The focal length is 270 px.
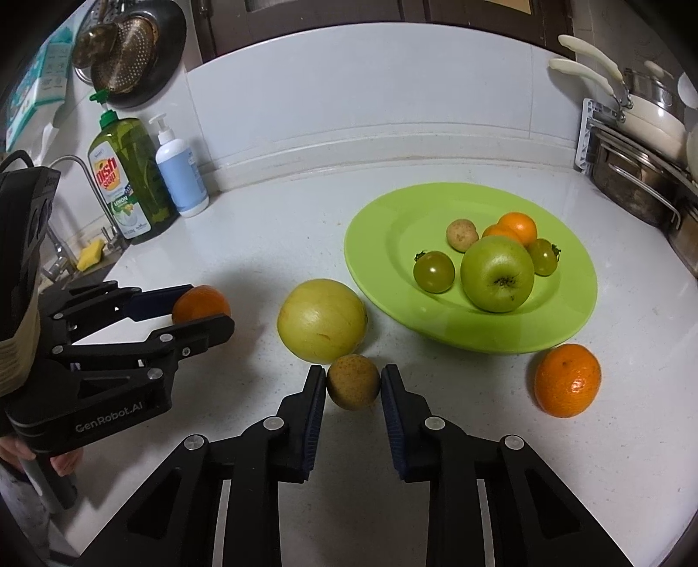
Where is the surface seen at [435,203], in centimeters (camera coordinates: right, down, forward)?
(8.5, -10.0, 25.9)

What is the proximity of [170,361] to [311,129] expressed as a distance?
406 mm

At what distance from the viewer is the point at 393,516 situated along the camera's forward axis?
9.7 cm

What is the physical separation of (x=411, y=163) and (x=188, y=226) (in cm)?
36.5

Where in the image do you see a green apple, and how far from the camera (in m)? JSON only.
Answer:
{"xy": [497, 274], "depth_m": 0.139}

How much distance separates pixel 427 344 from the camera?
16.2cm

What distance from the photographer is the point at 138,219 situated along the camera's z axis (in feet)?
1.05

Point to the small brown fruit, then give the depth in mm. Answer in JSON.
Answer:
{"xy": [354, 382], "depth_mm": 112}

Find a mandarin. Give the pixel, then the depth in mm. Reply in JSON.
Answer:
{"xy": [567, 380], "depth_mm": 97}

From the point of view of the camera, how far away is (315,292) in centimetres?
14.0

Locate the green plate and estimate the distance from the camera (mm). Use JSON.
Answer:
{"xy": [471, 332], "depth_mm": 144}

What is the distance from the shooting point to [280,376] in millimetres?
160

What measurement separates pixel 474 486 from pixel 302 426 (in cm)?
5.4

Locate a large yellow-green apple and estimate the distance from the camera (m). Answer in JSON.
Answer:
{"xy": [322, 319], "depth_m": 0.134}

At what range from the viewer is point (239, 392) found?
0.506ft

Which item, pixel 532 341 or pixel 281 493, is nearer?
pixel 281 493

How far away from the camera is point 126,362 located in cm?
8.4

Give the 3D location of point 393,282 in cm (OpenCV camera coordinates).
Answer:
(2.8, -1.2, 18.3)

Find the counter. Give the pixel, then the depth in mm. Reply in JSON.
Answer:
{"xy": [262, 244], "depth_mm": 268}

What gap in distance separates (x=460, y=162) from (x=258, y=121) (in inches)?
13.33

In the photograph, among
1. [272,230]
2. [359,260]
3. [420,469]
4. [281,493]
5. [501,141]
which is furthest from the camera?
[501,141]

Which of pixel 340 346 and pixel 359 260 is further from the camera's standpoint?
pixel 359 260

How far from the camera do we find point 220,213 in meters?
0.35
